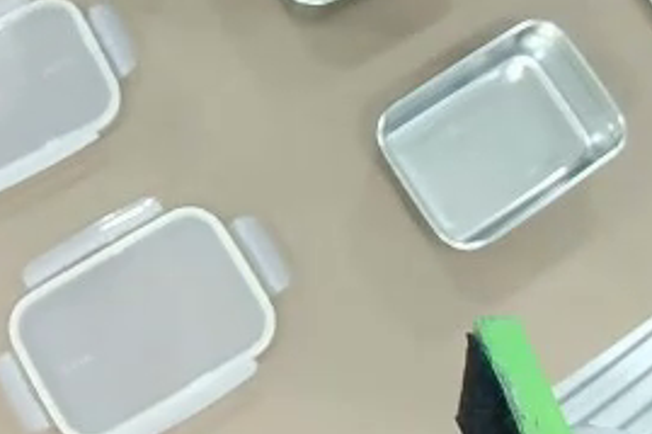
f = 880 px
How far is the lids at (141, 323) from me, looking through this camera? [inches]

approximately 26.1 inches

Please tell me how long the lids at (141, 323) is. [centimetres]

approximately 23.8 centimetres

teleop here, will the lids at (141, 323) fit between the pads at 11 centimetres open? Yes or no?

no

